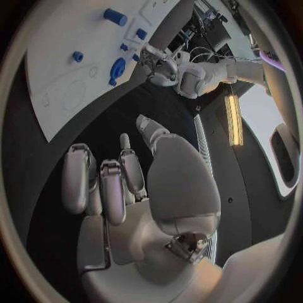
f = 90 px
**How far away from the viewer does pixel (129,68) sit?**
293mm

**Distance of pixel (215,127) from the lens?**
1707mm

**Is pixel (85,91) out past 300mm from the camera? Reply YES or NO.**
NO

**How much farther than pixel (105,83) is pixel (213,141) from the camera?**
1420mm

**How far from the camera would you say pixel (137,67) is?**
358mm

**Looking at this photo, what's the depth of pixel (100,87)?**
217mm

**What is the direct line distance between pixel (213,141) and pixel (129,68)?**
2070mm

